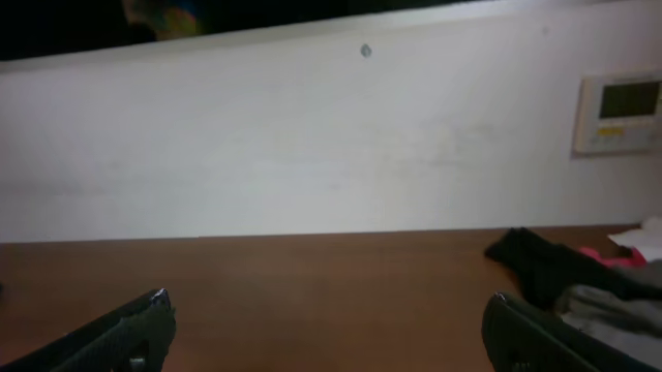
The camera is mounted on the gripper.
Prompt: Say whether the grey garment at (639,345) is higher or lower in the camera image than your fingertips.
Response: lower

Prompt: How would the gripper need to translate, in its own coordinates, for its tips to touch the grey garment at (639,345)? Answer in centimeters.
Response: 27.0 right, 17.7 down and 13.7 forward

